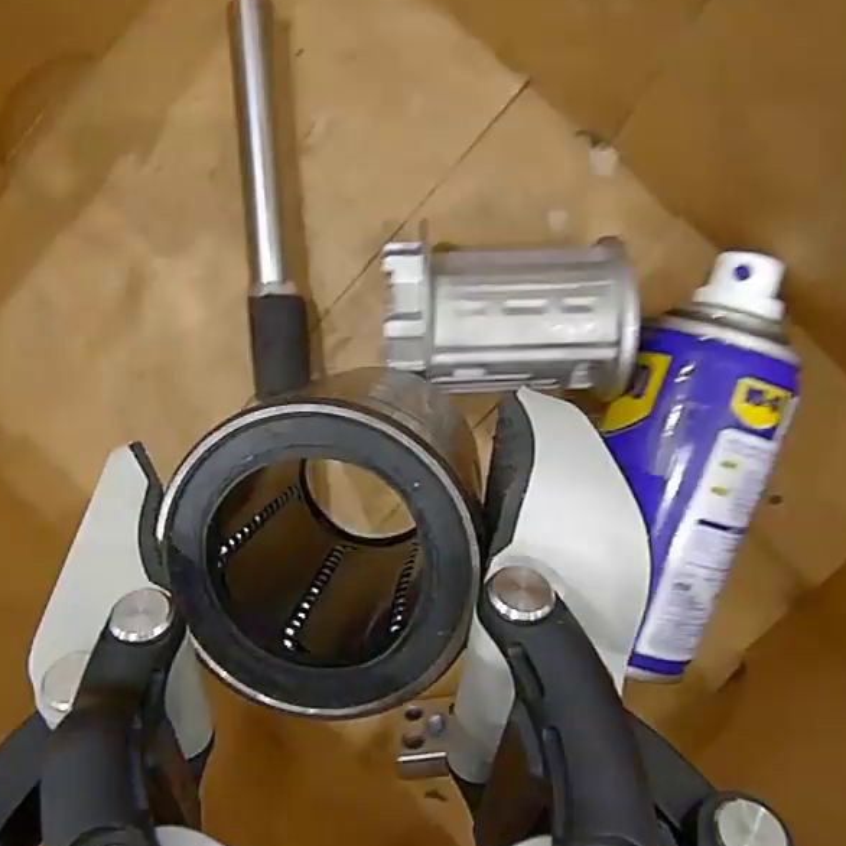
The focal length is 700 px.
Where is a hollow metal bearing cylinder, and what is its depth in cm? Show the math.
Location: (480, 322)
Opposite edges: (384, 316), (638, 316)
Apparent size = 638 - 384 = 254 px
Actual size ≈ 6.8 cm
Depth = focal length · actual size / apparent size = 700 · 6.8 / 254 = 18.7 cm
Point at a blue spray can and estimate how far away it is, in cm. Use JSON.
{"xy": [698, 422], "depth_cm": 17.4}
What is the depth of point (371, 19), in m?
0.217
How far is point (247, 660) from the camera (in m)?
0.100
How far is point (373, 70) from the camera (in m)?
0.220
